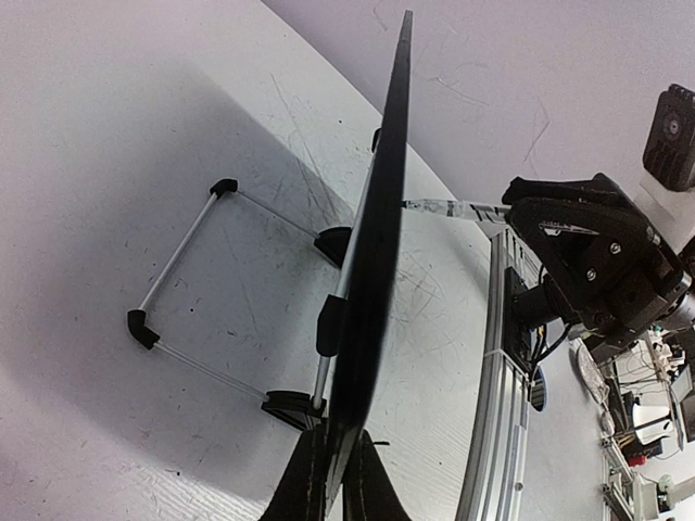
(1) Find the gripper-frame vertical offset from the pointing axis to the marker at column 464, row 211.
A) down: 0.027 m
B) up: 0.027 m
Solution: B
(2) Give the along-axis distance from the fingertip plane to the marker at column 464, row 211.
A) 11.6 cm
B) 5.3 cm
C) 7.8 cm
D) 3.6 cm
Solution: A
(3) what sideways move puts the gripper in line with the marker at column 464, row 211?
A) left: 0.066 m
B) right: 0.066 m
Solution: B
